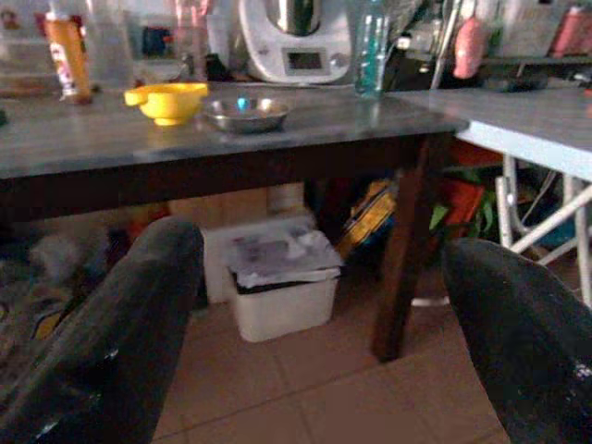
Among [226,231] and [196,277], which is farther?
[226,231]

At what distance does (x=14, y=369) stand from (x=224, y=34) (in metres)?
1.006

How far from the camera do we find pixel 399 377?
103.7 centimetres

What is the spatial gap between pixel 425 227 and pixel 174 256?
841mm

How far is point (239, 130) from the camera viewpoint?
23.26 inches

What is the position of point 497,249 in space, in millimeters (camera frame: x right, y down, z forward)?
(47, 7, 88)

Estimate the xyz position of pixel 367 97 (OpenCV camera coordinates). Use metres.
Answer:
(0.162, -0.294, 0.890)

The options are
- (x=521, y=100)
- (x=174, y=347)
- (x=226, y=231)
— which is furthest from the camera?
(x=226, y=231)

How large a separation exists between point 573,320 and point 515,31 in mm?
1301

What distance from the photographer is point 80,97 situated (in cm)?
74.6

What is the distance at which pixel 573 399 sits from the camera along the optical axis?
0.060 m

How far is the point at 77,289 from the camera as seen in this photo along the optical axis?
1038 mm

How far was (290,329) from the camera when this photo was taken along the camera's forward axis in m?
1.153

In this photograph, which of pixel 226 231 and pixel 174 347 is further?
pixel 226 231

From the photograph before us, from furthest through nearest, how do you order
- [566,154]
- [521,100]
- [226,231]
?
1. [226,231]
2. [521,100]
3. [566,154]

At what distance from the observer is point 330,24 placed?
1.008m

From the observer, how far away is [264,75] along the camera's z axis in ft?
3.075

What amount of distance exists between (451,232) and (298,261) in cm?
60.9

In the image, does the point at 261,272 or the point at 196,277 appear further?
the point at 261,272

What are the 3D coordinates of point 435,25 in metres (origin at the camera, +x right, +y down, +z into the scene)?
(0.393, -0.569, 1.082)

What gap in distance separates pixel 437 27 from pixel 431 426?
108.2cm

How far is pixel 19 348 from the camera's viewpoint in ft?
2.944

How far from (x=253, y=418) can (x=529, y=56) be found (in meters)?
1.316
